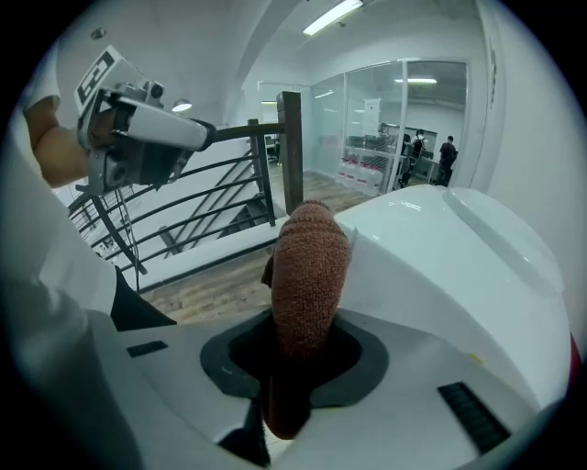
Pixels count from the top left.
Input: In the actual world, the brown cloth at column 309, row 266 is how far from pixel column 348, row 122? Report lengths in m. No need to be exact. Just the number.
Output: 3.4
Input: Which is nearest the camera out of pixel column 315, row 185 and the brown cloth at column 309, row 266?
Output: brown cloth at column 309, row 266
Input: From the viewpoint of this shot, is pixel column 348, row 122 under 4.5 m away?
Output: Yes.
